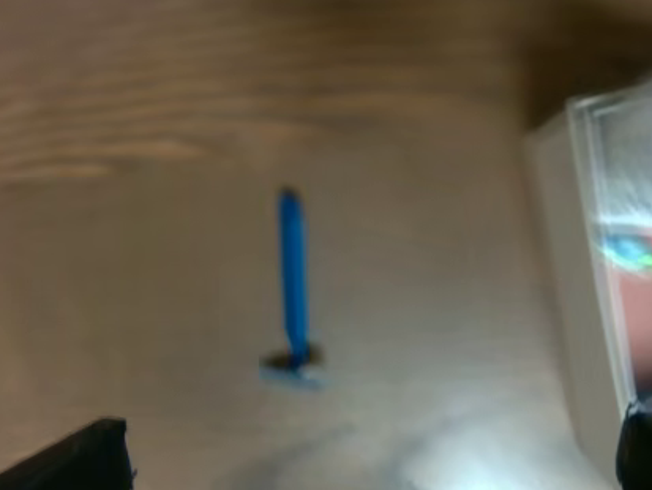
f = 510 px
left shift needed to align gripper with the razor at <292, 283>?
yep
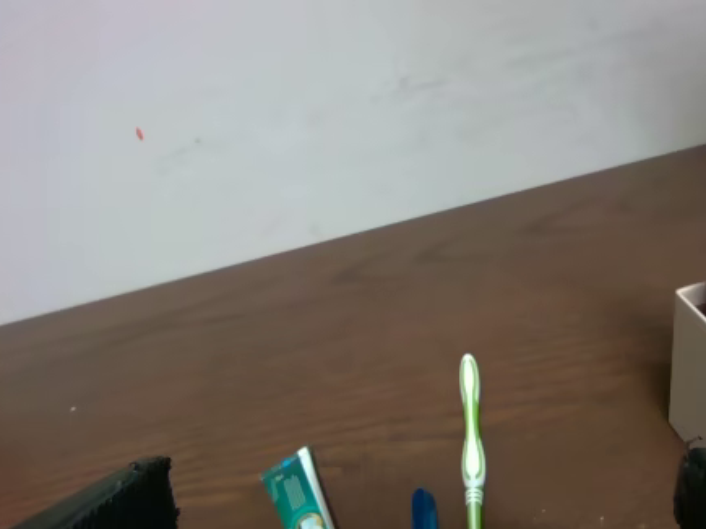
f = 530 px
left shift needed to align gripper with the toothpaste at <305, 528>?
yep
